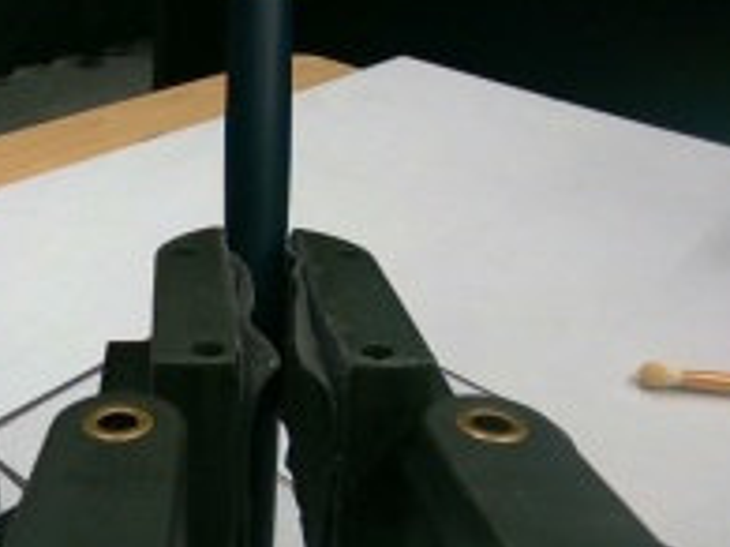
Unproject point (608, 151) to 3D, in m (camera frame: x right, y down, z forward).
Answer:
(0.149, -0.075, 0.562)

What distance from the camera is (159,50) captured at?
1515 millimetres

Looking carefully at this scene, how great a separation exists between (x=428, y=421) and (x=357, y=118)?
1.619 ft

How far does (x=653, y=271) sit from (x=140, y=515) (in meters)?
0.394

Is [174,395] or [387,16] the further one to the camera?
[387,16]

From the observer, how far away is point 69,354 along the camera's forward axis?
0.285 meters

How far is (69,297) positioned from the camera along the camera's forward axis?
12.50 inches

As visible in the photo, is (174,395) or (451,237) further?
(451,237)

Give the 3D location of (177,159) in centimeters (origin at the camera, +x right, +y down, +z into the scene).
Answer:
(-10.6, -6.5, 45.5)

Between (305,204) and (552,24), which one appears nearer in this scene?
(305,204)

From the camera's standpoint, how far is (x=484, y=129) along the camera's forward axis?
1.856ft

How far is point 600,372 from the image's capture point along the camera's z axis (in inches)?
13.34

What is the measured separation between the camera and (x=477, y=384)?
1.036 ft

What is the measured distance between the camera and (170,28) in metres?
1.486

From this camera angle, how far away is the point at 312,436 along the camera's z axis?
85 millimetres

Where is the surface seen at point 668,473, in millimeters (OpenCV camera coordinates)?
(99, 68, 291)

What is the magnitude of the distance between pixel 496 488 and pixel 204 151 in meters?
0.427

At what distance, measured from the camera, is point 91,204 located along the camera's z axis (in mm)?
393

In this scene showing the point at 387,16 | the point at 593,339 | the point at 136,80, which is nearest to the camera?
the point at 593,339

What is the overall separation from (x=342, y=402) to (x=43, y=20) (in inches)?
100.90

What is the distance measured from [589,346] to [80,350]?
20.5 cm

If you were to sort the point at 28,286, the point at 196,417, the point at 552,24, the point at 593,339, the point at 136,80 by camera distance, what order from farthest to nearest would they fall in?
1. the point at 136,80
2. the point at 552,24
3. the point at 593,339
4. the point at 28,286
5. the point at 196,417

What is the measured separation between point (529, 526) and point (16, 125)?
2237 mm
